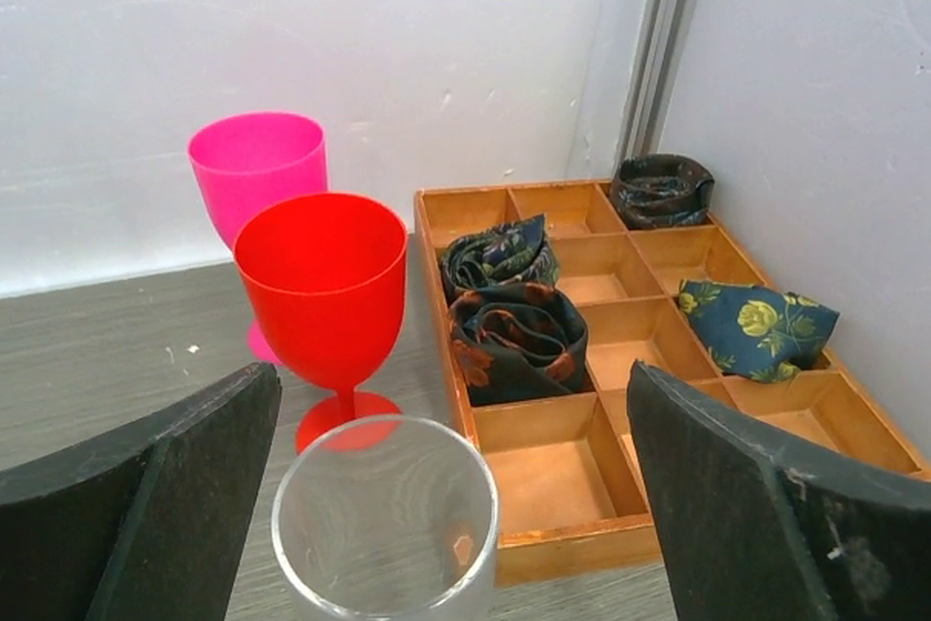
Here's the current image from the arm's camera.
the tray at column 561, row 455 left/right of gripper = Right.
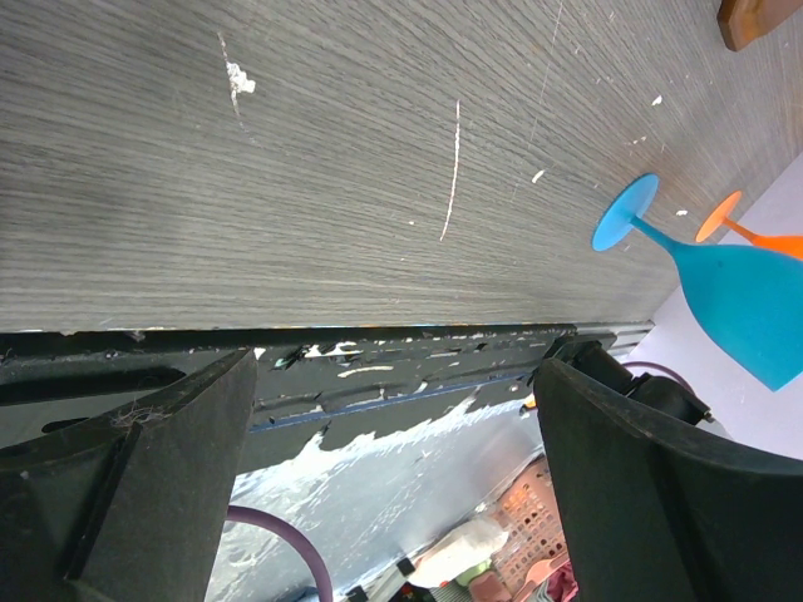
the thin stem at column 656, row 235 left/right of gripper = Right.
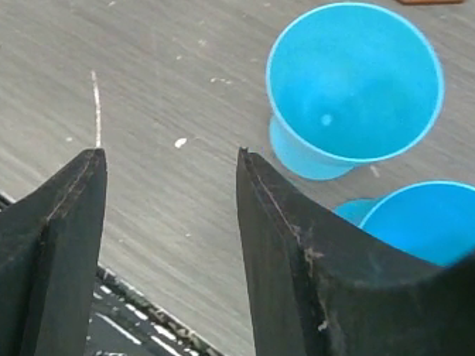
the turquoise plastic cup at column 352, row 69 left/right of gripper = Right.
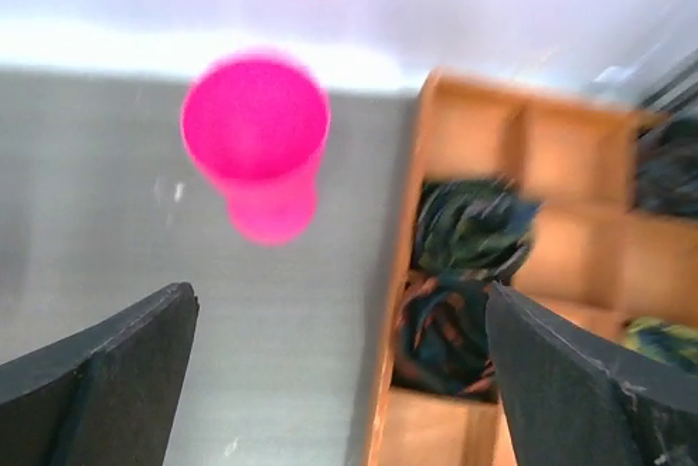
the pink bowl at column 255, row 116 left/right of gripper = Left.
